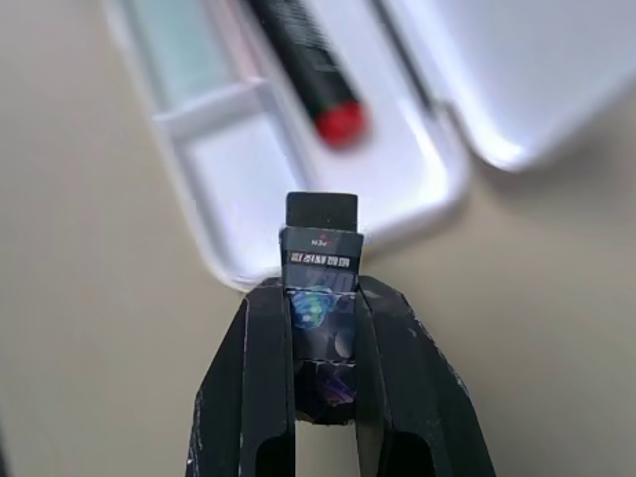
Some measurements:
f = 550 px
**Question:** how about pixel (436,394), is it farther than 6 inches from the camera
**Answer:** Nope.

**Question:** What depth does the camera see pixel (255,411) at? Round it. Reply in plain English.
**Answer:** It's about 3 inches away.

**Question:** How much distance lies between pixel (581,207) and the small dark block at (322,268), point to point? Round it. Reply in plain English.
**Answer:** Straight line: 4 inches.

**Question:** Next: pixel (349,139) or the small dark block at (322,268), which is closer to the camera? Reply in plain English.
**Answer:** the small dark block at (322,268)

